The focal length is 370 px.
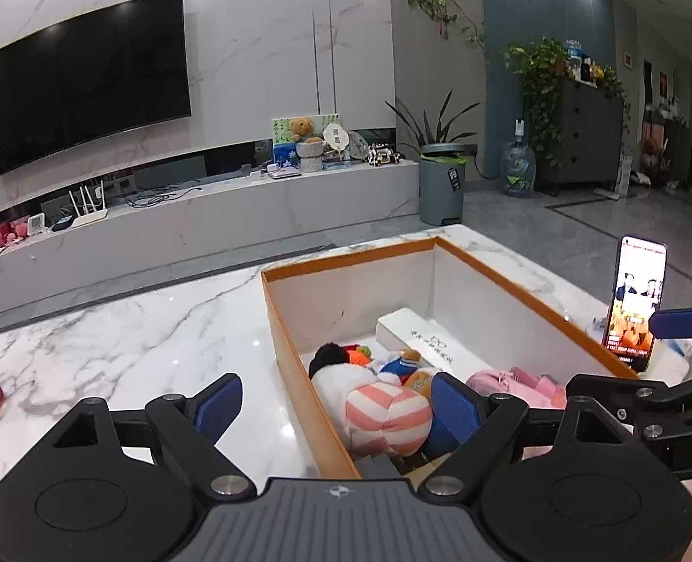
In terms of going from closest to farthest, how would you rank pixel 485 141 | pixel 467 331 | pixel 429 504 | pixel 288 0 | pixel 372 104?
pixel 429 504, pixel 467 331, pixel 288 0, pixel 372 104, pixel 485 141

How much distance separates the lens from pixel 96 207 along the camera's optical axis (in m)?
1.551

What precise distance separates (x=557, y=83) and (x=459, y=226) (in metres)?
2.368

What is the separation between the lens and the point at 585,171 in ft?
8.420

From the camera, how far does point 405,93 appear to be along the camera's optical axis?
2.041 meters

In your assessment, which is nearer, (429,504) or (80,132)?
(429,504)

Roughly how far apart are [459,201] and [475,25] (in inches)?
54.50

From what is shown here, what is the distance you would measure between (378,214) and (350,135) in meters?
0.497

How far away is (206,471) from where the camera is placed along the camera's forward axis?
62mm

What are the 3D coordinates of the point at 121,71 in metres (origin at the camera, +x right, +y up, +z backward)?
(-1.071, 1.024, -1.300)

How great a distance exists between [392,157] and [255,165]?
0.775 meters

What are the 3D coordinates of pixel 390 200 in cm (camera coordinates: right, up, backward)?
(25.1, 45.9, -204.5)

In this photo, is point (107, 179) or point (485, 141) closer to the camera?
point (107, 179)

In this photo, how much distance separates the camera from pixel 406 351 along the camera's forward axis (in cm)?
37.2

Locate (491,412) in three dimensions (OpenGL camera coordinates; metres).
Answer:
(0.042, -0.038, -0.095)

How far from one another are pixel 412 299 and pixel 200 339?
28.8 cm

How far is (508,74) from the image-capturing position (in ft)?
7.265

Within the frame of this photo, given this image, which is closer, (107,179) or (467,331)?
(467,331)

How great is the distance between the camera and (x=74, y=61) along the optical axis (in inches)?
45.56

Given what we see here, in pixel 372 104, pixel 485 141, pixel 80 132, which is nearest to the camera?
pixel 80 132

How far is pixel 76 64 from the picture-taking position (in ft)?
3.833

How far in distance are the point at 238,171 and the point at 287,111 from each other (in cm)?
42.7

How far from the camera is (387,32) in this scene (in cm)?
183.4
